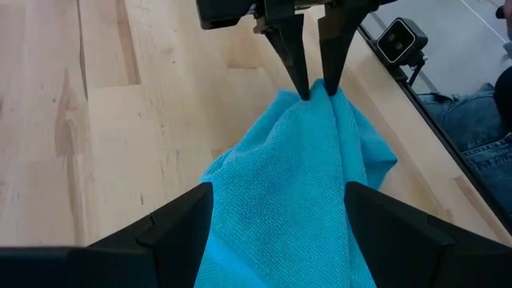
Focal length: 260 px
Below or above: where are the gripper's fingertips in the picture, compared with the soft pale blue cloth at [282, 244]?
above
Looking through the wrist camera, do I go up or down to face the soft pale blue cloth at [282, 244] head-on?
down
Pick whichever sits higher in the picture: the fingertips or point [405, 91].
point [405, 91]
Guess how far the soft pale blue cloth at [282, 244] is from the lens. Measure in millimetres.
158 millimetres
